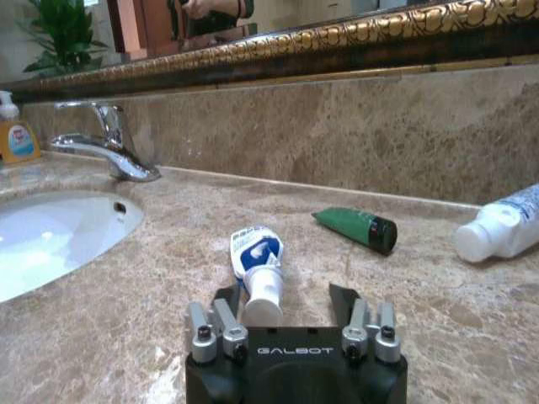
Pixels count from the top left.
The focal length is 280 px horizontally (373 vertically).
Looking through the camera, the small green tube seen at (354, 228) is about 29 cm away.
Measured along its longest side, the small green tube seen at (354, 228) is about 9 cm.
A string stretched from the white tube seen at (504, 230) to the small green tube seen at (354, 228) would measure 13 cm.
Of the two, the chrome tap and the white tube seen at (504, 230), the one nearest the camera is the white tube.
